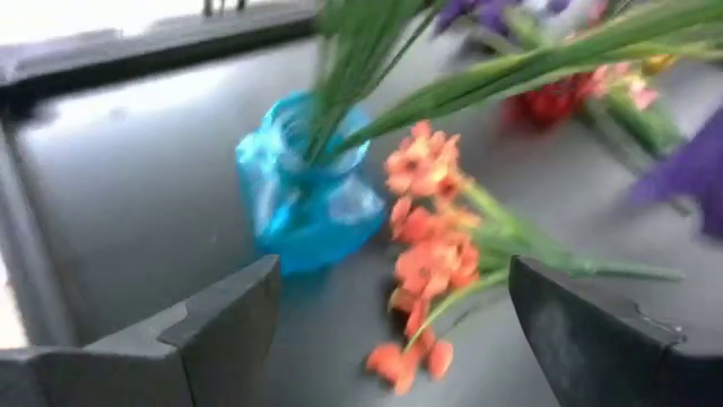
Prompt: From the tips of the fingers, how far forward along the approach axis is the blue vase near (305, 204) in cm? Answer in a sentence.
Response: Projected onto the approach axis, the distance from the fingertips to the blue vase near (305, 204) comes to 7.5 cm.

Prompt: Check: the blue vase near (305, 204) lies to the left of the end effector? True or false?
Response: true

